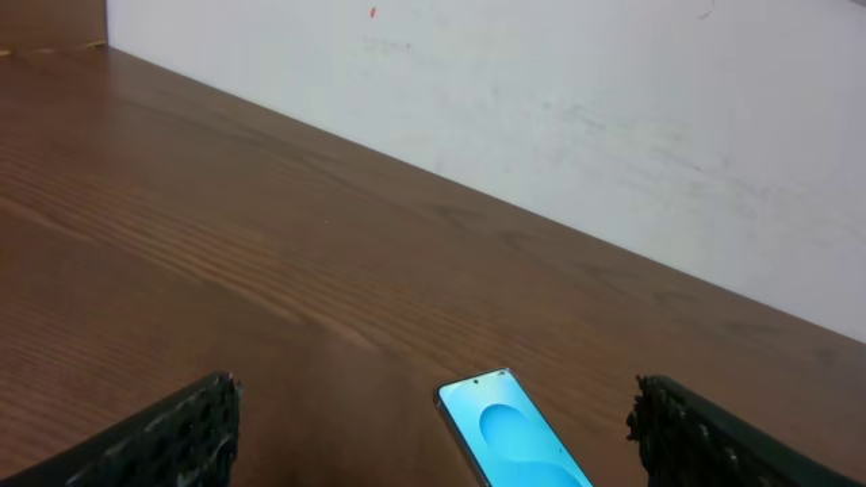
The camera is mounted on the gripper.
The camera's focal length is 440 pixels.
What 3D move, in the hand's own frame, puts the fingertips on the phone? That's 5.2 cm right, 16.8 cm down and 11.8 cm forward.
